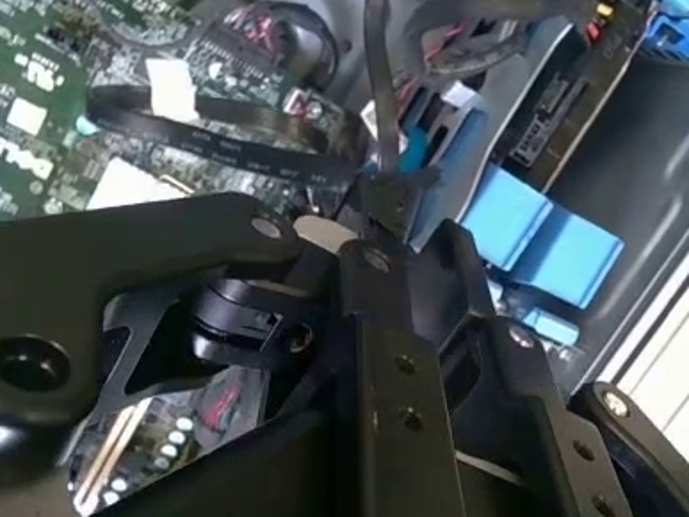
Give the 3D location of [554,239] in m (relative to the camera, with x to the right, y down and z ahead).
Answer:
(0.067, -0.006, 0.222)

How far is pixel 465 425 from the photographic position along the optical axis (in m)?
0.111

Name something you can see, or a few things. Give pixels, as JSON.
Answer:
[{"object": "black wire", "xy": [378, 22]}]

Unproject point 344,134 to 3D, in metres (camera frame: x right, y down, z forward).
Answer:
(0.000, -0.056, 0.323)

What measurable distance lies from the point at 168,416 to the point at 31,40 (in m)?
0.189

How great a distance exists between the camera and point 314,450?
82 mm

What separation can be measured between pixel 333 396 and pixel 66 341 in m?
0.034

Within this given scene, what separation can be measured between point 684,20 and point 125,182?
0.769 ft

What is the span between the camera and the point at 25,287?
0.077m

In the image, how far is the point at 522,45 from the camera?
228 millimetres

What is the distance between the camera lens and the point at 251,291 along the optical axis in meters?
0.104

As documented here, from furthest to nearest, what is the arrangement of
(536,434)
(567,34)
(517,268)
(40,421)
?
(517,268) > (567,34) > (536,434) > (40,421)

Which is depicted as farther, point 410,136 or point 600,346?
point 410,136

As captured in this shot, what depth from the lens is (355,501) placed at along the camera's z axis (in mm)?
69

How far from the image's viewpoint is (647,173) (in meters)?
0.256

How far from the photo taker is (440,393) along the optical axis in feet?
0.296

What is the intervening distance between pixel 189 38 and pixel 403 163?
0.121 meters

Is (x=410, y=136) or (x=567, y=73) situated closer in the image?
(x=567, y=73)
